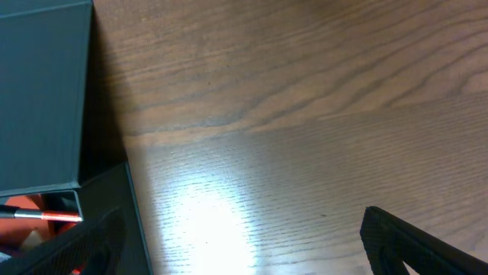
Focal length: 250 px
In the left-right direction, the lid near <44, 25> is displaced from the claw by 200 millimeters left.
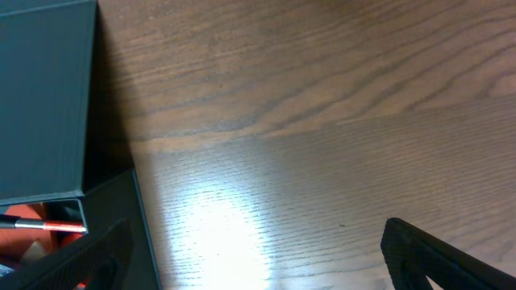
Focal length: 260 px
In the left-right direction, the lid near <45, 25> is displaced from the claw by 199 millimeters left.
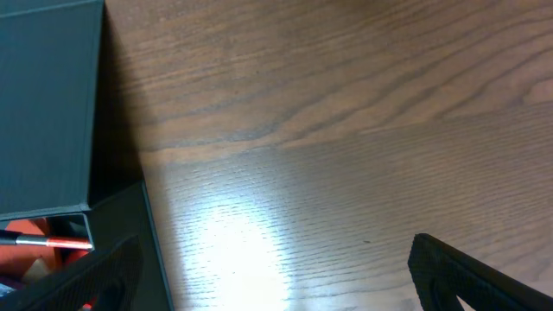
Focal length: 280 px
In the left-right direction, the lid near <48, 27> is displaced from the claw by 199 millimeters left.
